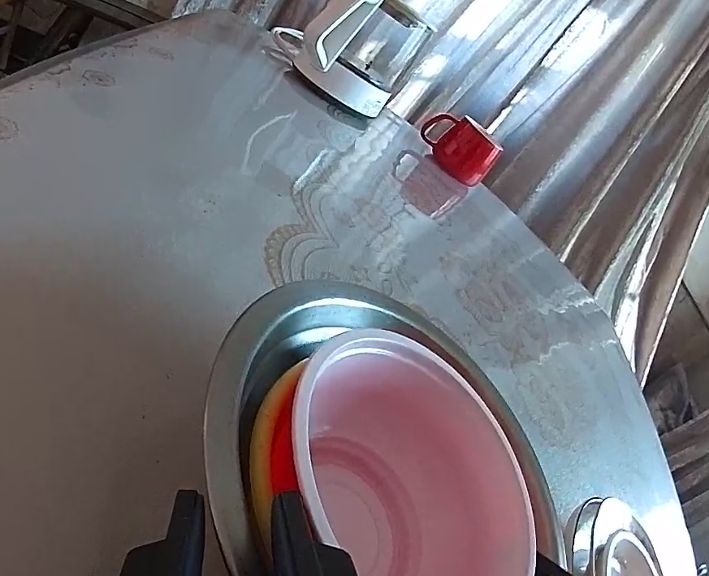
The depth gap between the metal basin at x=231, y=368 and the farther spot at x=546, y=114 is 1676 mm.
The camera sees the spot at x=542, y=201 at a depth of 1877 mm.
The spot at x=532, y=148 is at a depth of 1860 mm.
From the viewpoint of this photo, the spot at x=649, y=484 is 560 mm away.
